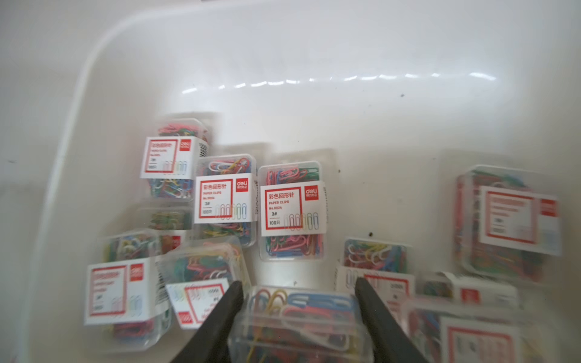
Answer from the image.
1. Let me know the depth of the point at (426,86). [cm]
17.4
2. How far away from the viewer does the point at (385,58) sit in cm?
16.6
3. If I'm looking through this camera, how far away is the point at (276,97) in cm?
19.4
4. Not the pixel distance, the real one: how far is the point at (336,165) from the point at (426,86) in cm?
9.9
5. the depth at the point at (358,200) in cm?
17.0
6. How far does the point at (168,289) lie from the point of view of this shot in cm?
14.2
